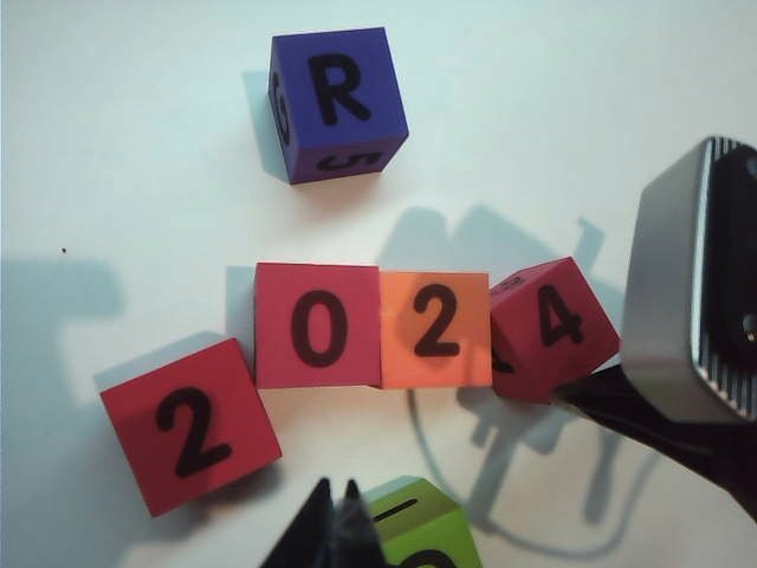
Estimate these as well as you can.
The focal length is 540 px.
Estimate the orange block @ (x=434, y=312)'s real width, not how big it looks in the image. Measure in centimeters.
About 4.9 cm across.
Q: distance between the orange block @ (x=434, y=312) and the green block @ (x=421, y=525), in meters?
About 0.088 m apart.
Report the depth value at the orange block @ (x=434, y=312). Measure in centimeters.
It's roughly 23.2 cm from the lens.
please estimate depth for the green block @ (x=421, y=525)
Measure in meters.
Its depth is about 0.221 m.
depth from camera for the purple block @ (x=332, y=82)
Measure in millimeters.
The purple block @ (x=332, y=82) sits about 231 mm away.
